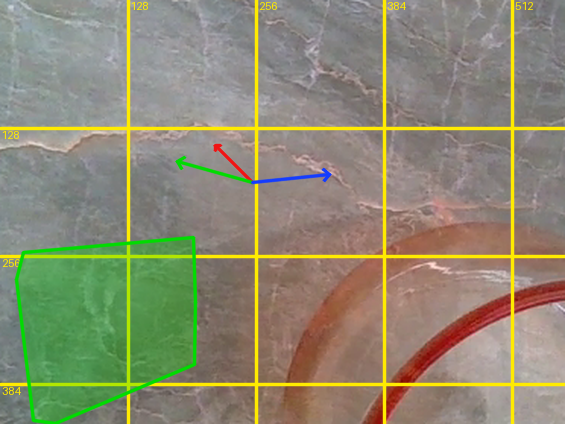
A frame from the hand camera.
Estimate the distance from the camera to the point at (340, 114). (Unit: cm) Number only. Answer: 17.3
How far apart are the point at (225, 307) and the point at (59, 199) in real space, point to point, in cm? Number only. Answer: 5.0
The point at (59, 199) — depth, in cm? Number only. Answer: 15.5
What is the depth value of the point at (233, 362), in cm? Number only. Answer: 16.7
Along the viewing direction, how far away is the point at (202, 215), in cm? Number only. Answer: 16.4
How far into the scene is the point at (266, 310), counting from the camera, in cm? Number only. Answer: 16.9
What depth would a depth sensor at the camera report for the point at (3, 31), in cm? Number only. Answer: 15.2
